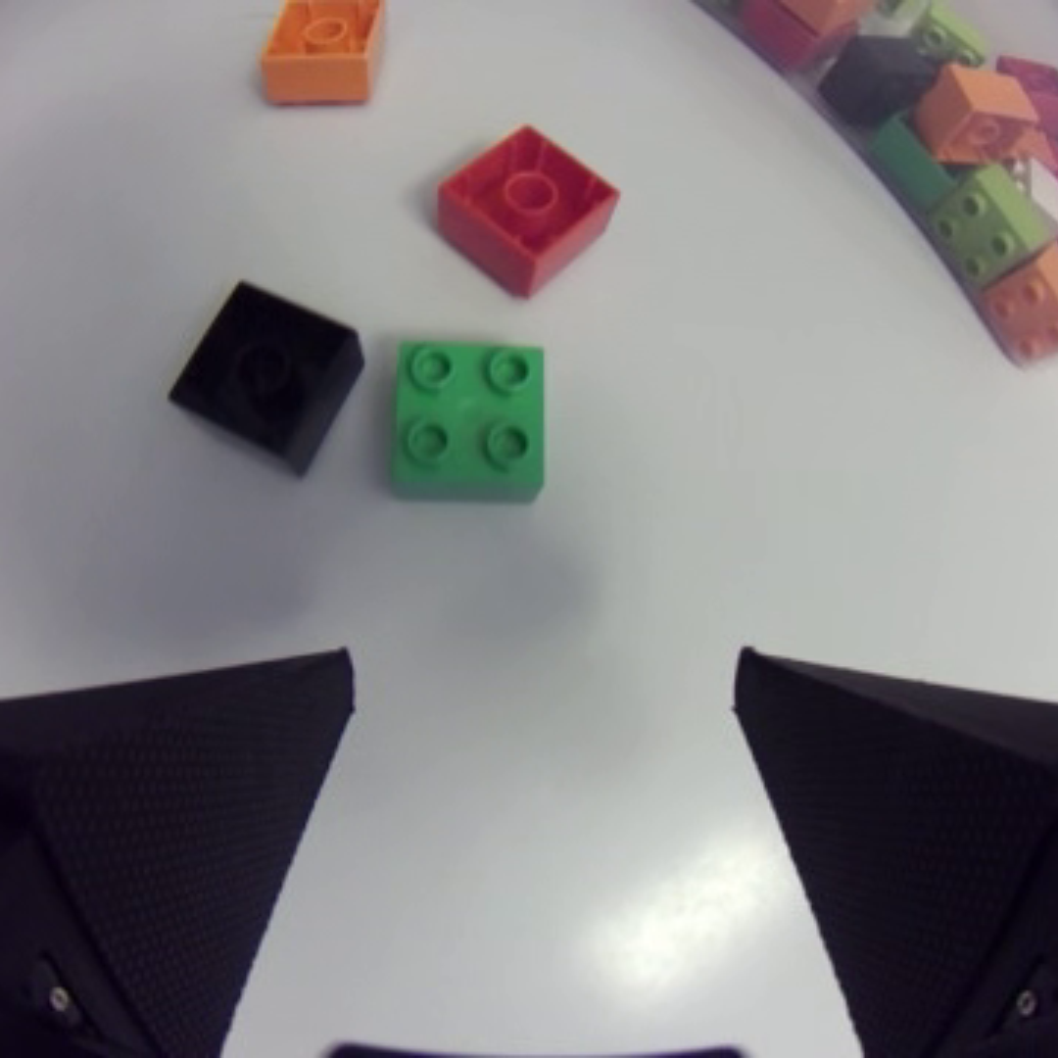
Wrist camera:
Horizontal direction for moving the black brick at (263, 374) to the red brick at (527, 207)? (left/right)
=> right
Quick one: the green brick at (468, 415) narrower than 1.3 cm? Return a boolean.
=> false
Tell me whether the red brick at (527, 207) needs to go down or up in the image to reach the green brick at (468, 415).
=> down
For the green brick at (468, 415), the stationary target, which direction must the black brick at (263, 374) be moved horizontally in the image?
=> right
